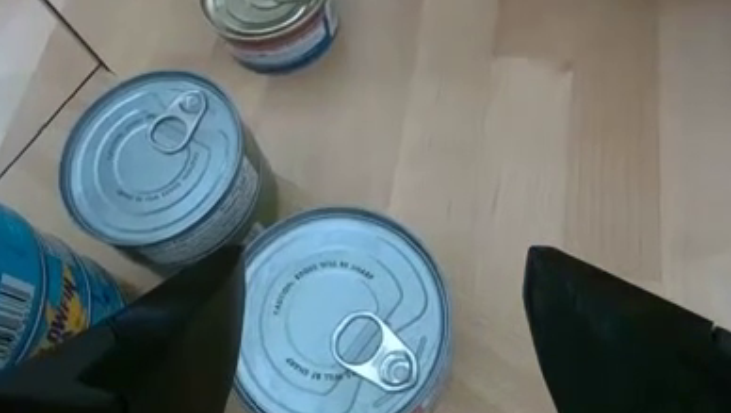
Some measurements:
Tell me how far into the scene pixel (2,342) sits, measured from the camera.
About 189 millimeters.
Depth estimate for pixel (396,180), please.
Somewhere near 358 millimeters.
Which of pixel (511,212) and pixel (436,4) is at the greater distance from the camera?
Pixel (436,4) is the farther one.
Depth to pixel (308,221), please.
224 millimeters from the camera.
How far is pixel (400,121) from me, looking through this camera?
Roughly 372 millimeters.
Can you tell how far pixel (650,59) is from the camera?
Close to 364 millimeters.
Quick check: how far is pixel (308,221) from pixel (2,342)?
Looks like 108 millimeters.
